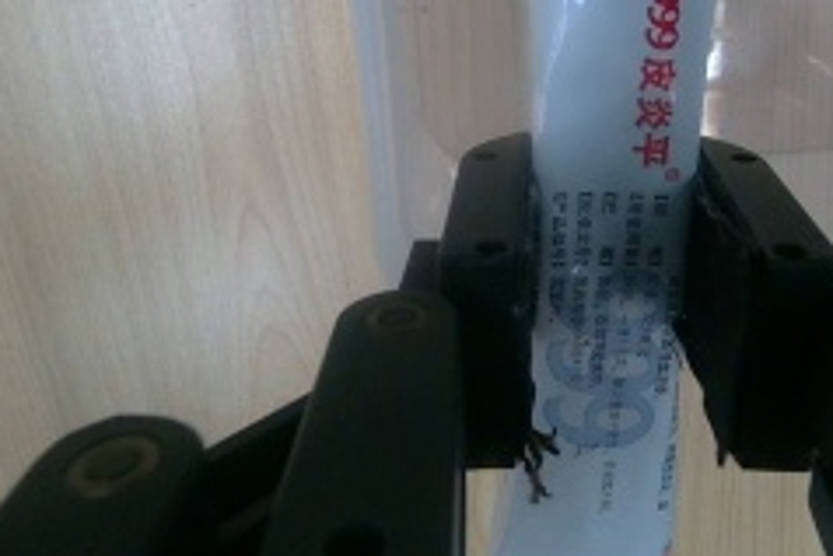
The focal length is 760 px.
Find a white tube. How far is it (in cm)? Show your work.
Location: (621, 99)
Endpoints: (534, 167), (691, 176)
Size in the image = √((691 − 534)² + (176 − 167)²) = 157 px
True size ≈ 1.9 cm
Depth = focal length × true size ÷ size in the image = 760 × 1.9 ÷ 157 = 9.2 cm
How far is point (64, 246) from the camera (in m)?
0.24
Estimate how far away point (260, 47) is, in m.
0.23
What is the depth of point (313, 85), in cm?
23.5
